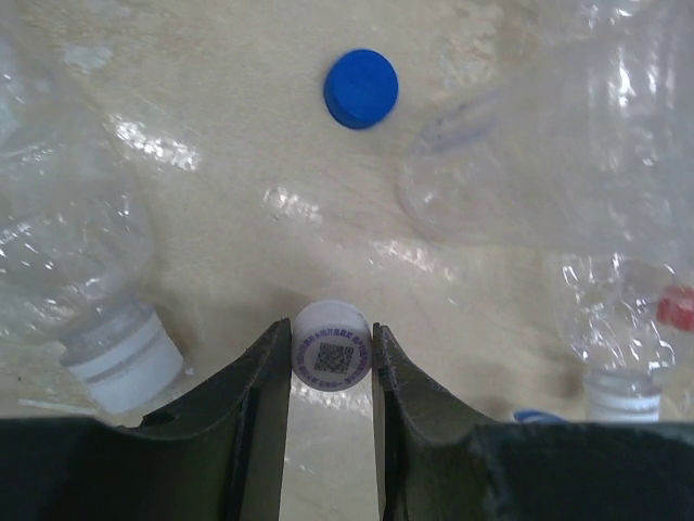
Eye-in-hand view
Input: Can you tell how far the point at x=257, y=303 is from the camera (mm)? Tell me briefly.
Output: Depth: 175 millimeters.
Input: Say the depth of the point at x=48, y=66. In mm, please. Answer in a sentence.
Output: It's about 147 millimeters away.
Input: What's the camera depth reading for the point at x=21, y=364 (mm)? Tell me briefly.
Output: 151 millimeters, roughly.
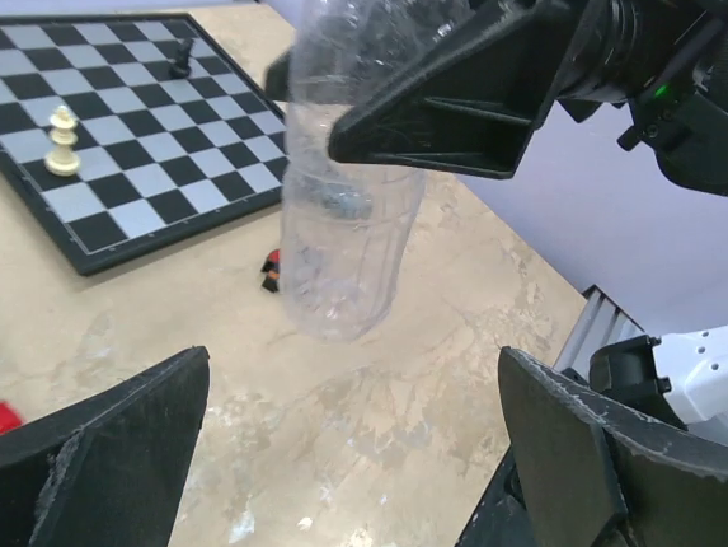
Input: Can you tell how far the point at x=568, y=505 is from the camera (mm)? Tell me briefly.
Output: Depth: 94 millimeters.
Input: Say the depth of the point at x=708, y=256. In mm, please. Answer in a sentence.
Output: It's about 629 millimeters away.
Input: What's the camera depth reading for the point at x=123, y=42 (mm)? Tell me briefly.
Output: 575 millimeters, roughly.
